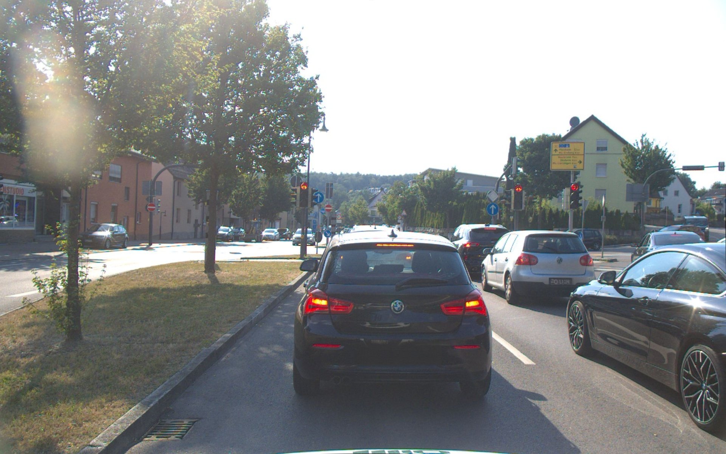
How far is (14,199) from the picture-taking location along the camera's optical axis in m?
34.9

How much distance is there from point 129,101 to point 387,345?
13.2 ft

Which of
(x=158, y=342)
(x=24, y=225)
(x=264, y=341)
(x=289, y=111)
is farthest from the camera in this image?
(x=24, y=225)

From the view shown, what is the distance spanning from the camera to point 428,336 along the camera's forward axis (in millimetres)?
4803

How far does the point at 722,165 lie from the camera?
166ft

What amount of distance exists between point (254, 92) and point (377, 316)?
11442mm

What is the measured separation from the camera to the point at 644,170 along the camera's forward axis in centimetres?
5810

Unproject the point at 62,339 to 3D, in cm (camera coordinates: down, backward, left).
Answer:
(133, -735, 368)

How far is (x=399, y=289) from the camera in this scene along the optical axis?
4919 millimetres

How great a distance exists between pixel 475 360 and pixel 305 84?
13758 millimetres

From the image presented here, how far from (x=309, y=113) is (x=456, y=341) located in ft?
43.7

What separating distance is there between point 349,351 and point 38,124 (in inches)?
170

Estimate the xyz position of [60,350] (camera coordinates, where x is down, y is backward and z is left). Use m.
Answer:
(1.30, -6.56, 3.32)

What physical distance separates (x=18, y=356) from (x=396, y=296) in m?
4.34

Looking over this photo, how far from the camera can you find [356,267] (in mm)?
5490

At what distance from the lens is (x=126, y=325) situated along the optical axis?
8256 millimetres

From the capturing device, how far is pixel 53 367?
5.81 m

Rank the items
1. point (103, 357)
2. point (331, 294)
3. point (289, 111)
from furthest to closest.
point (289, 111) > point (103, 357) > point (331, 294)

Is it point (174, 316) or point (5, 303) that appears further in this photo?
point (5, 303)

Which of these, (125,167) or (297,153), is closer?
(297,153)

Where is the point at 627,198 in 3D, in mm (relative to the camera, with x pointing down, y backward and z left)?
(-2090, -54896, -23218)

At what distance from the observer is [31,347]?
6.76 metres

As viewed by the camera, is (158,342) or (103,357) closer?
(103,357)
